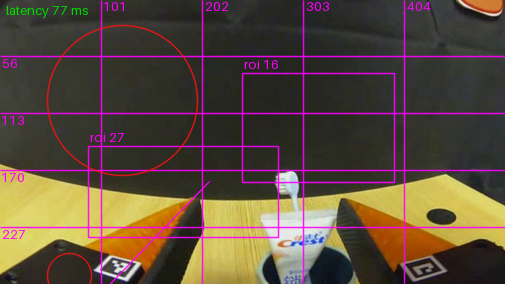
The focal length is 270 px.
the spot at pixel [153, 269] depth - 0.09 m.
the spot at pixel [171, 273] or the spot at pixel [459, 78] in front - The spot at pixel [171, 273].
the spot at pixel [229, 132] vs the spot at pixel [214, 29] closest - The spot at pixel [214, 29].
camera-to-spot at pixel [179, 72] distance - 0.31 m.
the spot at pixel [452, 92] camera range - 0.35 m.
